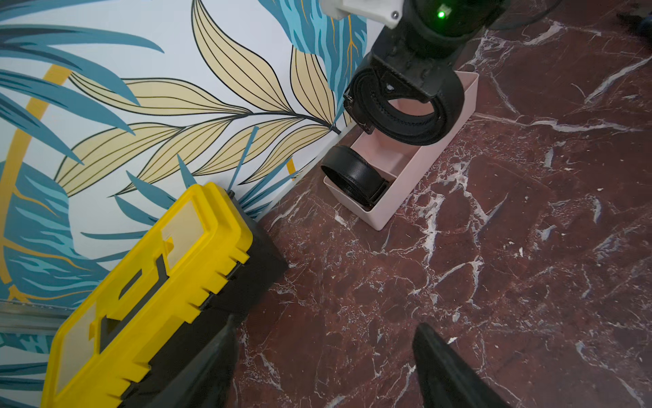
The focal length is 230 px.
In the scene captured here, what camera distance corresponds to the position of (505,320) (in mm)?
280

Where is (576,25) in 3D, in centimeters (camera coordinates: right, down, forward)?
(46.1, -30.5, 41.8)

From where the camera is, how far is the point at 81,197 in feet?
1.24

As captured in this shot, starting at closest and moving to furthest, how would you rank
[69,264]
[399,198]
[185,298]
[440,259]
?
[185,298] < [440,259] < [399,198] < [69,264]

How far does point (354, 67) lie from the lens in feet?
1.73

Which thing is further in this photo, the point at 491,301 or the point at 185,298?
the point at 185,298

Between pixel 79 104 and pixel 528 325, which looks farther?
pixel 79 104

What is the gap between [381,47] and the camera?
0.19 m

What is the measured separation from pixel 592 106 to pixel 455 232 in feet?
0.90

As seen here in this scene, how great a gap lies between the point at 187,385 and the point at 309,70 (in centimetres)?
51.1

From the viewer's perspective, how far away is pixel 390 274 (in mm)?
363

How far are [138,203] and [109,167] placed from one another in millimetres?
76

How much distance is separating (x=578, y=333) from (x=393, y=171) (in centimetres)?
30.8

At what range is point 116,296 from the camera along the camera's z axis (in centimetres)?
35.0

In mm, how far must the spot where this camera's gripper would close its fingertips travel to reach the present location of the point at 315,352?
313

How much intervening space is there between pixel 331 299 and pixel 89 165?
1.438 feet

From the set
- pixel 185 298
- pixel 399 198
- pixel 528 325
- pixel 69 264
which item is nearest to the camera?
pixel 528 325

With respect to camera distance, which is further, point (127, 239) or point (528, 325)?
point (127, 239)

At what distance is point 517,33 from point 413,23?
1.584 feet

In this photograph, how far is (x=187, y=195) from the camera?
0.39 metres

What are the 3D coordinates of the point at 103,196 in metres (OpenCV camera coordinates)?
(-0.384, -0.011, 0.393)

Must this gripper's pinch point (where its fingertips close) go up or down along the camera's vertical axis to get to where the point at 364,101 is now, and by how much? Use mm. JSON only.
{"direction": "up", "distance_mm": 172}

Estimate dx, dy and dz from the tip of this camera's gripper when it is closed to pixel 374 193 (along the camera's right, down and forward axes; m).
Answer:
(0.074, -0.063, 0.248)

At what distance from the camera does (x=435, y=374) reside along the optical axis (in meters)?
0.08

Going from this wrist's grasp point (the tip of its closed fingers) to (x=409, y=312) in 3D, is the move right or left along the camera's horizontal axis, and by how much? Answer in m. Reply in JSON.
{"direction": "right", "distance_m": 0.120}

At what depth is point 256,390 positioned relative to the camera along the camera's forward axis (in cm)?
37.1

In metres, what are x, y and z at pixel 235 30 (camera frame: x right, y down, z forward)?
(-0.149, -0.266, 0.377)
